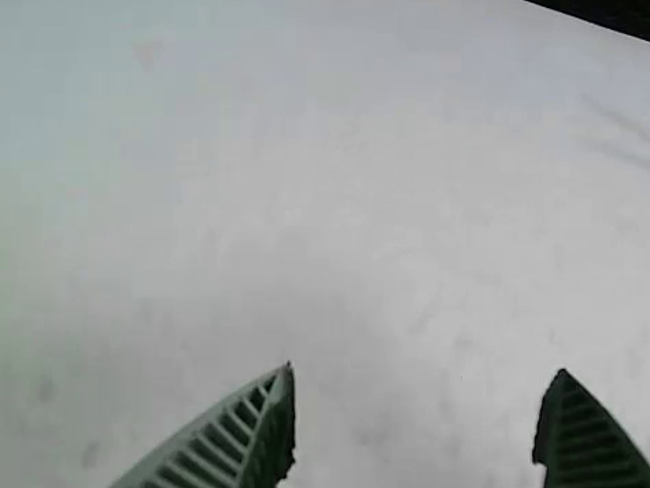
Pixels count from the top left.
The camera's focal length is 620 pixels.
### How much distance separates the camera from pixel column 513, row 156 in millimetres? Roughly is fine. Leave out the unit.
328

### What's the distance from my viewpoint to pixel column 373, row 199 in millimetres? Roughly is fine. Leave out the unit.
300

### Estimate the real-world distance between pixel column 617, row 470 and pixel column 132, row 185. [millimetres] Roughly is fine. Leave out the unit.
242

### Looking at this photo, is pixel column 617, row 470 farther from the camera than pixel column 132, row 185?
Nope.

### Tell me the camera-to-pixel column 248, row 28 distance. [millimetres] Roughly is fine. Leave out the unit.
363

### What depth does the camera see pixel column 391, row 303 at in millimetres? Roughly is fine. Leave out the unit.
266

